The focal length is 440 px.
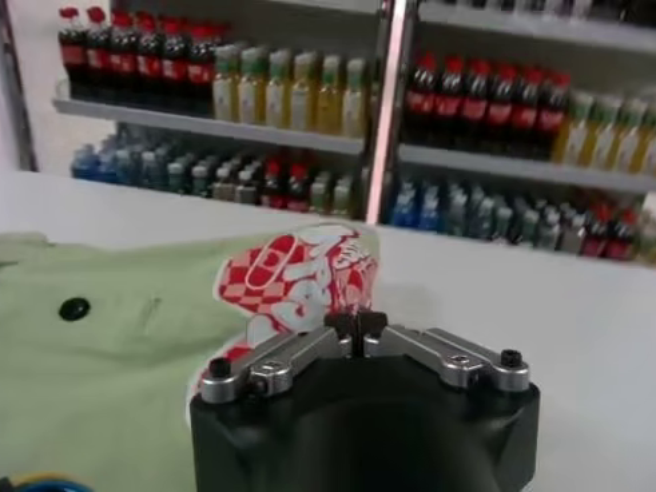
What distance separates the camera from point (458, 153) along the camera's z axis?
1188 mm

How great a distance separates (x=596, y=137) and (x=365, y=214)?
659 millimetres

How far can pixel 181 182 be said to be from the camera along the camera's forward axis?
1.375 meters

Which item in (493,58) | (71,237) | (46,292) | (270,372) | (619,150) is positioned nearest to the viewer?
(270,372)

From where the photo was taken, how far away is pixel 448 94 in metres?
1.175

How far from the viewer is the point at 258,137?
4.134 feet

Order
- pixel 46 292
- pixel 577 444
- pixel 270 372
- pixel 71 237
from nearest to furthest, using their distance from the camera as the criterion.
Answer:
1. pixel 270 372
2. pixel 577 444
3. pixel 46 292
4. pixel 71 237

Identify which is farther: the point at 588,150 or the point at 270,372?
the point at 588,150

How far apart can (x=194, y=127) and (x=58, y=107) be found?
1.319 ft

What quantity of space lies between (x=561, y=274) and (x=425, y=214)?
34.77 inches

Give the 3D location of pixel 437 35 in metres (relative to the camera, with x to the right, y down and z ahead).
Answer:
(0.339, -0.648, 1.343)

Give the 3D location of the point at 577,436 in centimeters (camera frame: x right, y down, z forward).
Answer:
(13.8, 10.5, 23.1)

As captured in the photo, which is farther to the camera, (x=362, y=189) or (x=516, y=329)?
(x=362, y=189)

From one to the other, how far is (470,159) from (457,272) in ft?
2.894

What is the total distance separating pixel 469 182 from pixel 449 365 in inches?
52.70

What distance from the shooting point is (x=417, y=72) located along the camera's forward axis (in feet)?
3.805

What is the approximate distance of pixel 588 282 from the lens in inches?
15.63

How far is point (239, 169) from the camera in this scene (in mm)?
1433

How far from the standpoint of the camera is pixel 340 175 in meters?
1.425

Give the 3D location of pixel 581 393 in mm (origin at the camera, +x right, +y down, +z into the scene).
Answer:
(159, 92, 261)

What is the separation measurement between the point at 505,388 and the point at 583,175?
120.1cm

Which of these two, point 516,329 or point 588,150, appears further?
point 588,150

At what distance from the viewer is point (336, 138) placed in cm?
122.9
